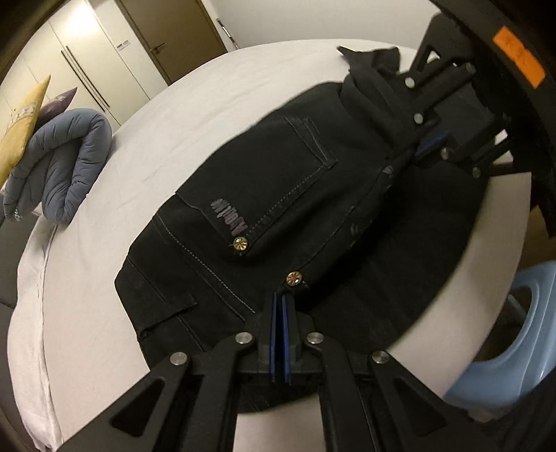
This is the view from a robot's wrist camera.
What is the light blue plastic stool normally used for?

Sitting

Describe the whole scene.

A black garment with metal buttons and visible stitching lies on a large white surface, with black gripper parts at the bottom and upper right. Yellow, purple and grey-blue soft items are piled at the left, and a light blue plastic stool is partly visible at the right. Pale cabinets and a brown door are in the background.

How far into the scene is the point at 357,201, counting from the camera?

139 millimeters

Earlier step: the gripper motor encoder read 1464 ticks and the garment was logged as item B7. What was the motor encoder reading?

1464 ticks

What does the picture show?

A black garment spread on a white surface in a room, seen from a camera near a black gripper.

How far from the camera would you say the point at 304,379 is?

63 millimeters

